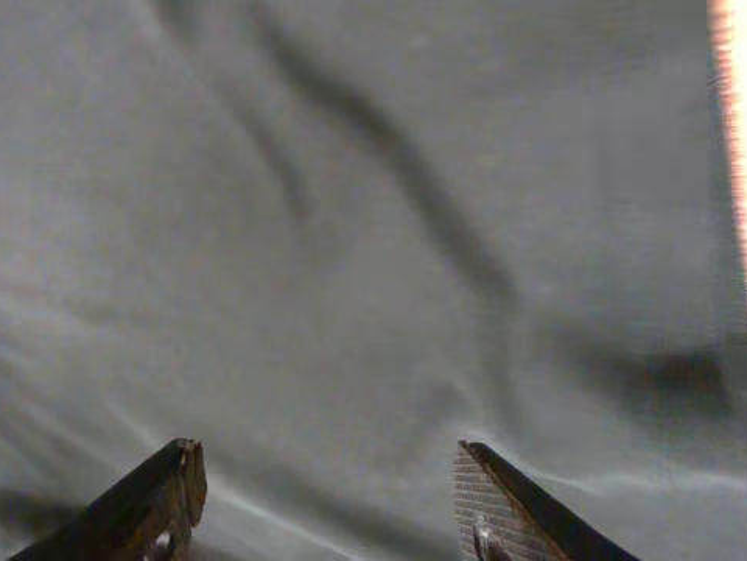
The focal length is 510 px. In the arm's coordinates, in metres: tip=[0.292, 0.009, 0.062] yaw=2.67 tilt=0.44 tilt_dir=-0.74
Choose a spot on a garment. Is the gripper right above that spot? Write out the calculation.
Garment: pixel (318, 234)
Going straight down, the gripper lands at: (428, 323)
Error right in the image ≈ -0.039 m
Error up in the image ≈ 0.025 m
Image right, in the arm's axes = (cos(yaw), sin(yaw)) = (cos(2.67), sin(2.67)) = (-0.891, 0.454)
Image up, in the arm's axes = (-sin(yaw), cos(yaw)) = (-0.454, -0.891)
Move = error right · image right + error up · image up = -0.039 · (-0.891, 0.454) + 0.025 · (-0.454, -0.891) = (0.023, -0.040) m
New position = tip + move = (0.292, 0.009) + (0.023, -0.040) = (0.315, -0.031) m
Distance to move = √(0.023² + (-0.040)²) = 0.046 m
Lined up (within 0.02 m)? 0.046 ≥ 0.02, so no
